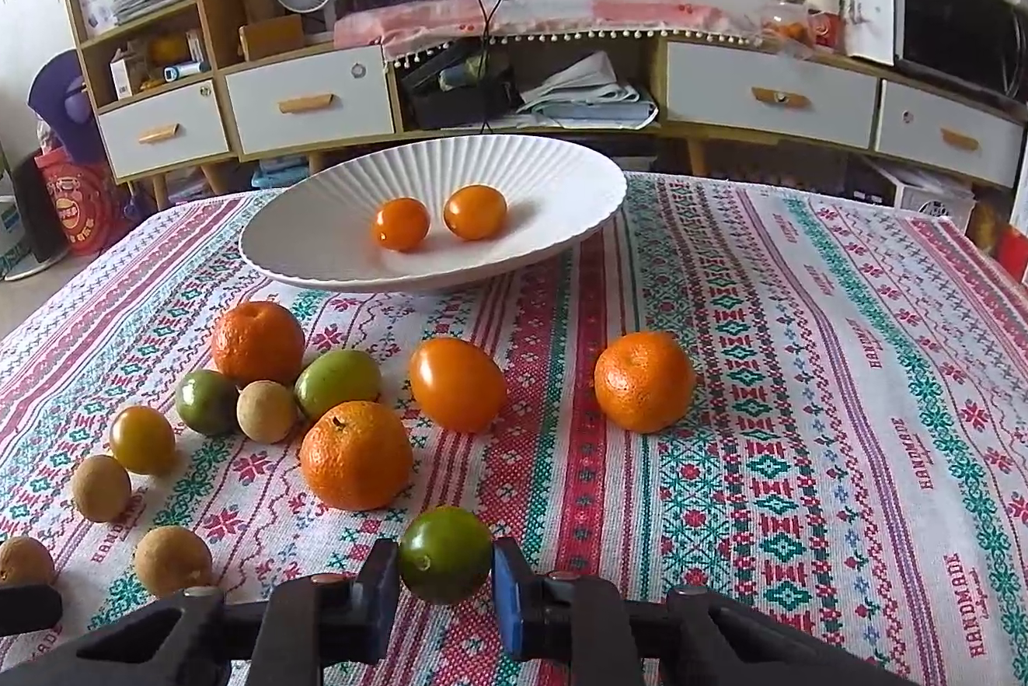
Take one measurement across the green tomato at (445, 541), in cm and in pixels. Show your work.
Actual span ≈ 2.4 cm
Endpoints: (445, 505), (445, 604)
Span in pixels = 604 - 505 = 99 px
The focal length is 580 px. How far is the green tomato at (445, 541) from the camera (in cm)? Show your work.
Depth = focal length × actual span / span in pixels = 580 × 2.4 / 99 = 14.1 cm
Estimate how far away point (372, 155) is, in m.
0.369
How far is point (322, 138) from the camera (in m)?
1.114
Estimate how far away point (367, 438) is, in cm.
17.8
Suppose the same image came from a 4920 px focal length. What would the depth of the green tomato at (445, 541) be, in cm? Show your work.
Depth = focal length × actual span / span in pixels = 4920 × 2.4 / 99 = 119.3 cm
